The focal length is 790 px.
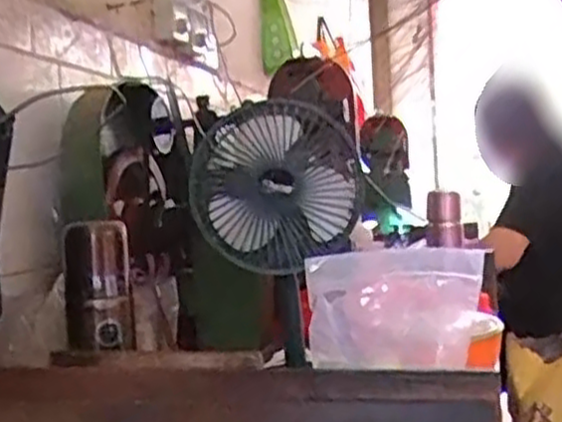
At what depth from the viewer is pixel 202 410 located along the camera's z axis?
2.064 feet

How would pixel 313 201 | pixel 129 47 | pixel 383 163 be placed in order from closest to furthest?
1. pixel 313 201
2. pixel 129 47
3. pixel 383 163

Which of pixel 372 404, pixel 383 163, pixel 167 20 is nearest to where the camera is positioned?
pixel 372 404

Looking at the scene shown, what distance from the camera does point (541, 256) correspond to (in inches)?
80.16

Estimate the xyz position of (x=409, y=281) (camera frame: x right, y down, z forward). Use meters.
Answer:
(0.105, 0.058, 0.650)

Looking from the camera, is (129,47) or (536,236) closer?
(129,47)

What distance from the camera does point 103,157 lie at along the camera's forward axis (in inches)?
46.94

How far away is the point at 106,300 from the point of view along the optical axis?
0.746 m

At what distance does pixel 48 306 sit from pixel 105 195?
0.413 m

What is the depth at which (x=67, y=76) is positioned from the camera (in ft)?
4.574

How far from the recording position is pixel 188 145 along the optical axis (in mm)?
1399

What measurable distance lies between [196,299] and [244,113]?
50.9 cm

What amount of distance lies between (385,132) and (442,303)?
2.106 metres

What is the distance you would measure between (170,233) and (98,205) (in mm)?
136

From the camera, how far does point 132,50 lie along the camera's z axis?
1.788 m

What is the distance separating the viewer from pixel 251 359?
66.5 centimetres

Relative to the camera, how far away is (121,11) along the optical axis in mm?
1701

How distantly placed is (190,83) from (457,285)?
159.5 cm

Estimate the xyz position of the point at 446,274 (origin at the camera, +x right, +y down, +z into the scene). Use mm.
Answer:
(137, 52, 654)

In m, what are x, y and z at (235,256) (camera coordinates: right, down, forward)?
(-0.043, 0.043, 0.747)

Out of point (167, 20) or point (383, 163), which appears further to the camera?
point (383, 163)

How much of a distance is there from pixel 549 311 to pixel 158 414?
1.589 metres

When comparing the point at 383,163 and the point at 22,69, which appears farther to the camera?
the point at 383,163
